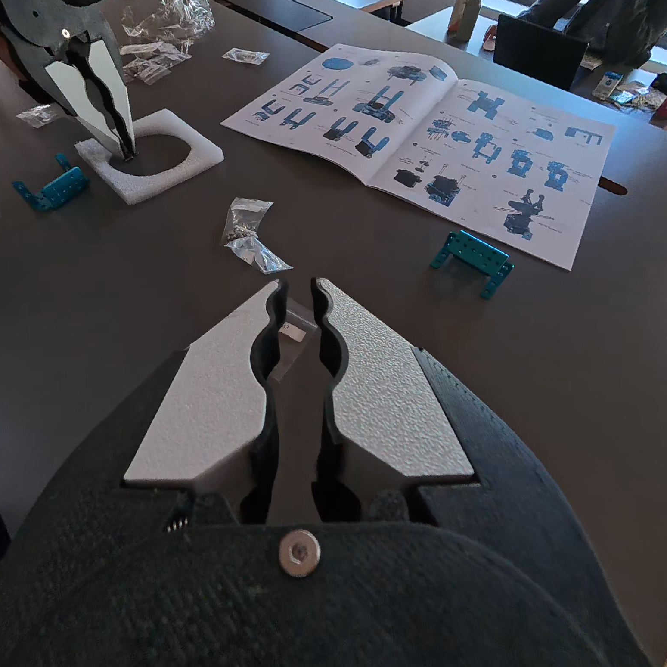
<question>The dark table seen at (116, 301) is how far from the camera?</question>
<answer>That's 27 centimetres.</answer>
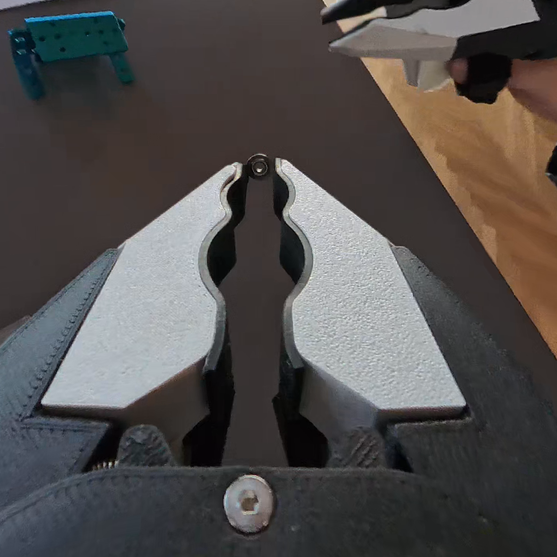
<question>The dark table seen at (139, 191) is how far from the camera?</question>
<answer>That's 21 centimetres.</answer>
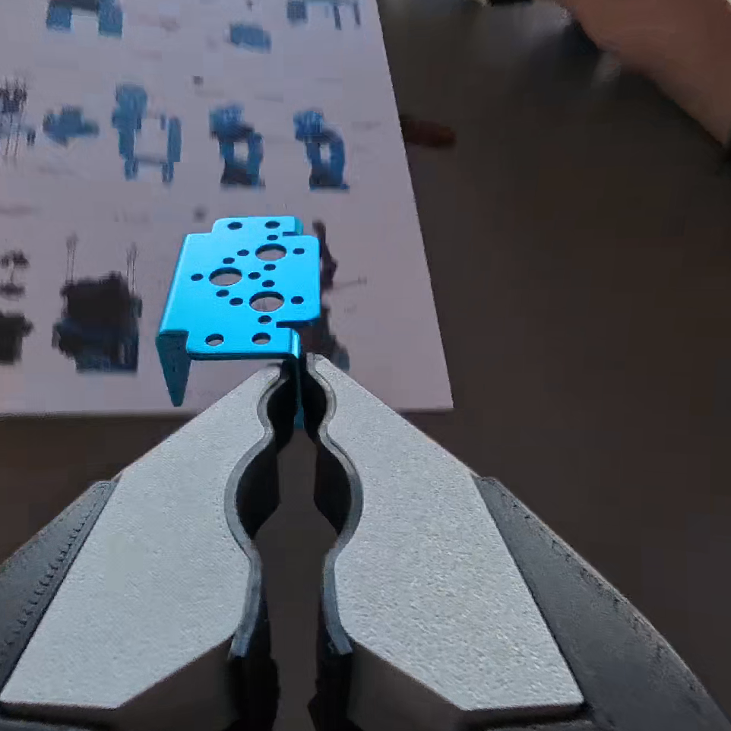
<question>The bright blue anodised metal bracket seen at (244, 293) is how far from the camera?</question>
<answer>That's 14 centimetres.</answer>
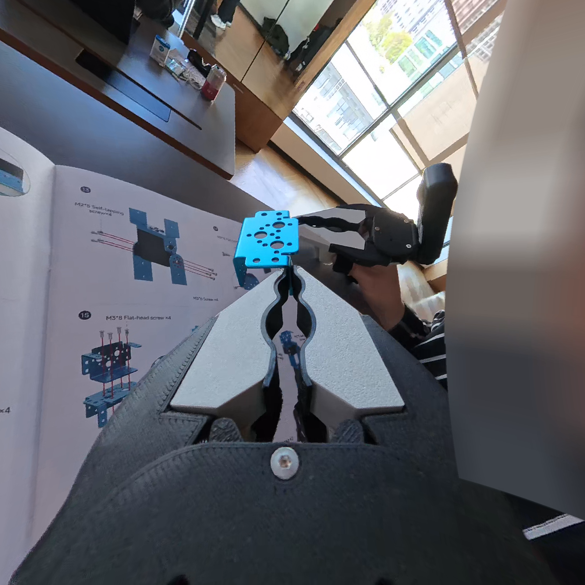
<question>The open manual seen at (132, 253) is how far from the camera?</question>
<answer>That's 17 centimetres.</answer>
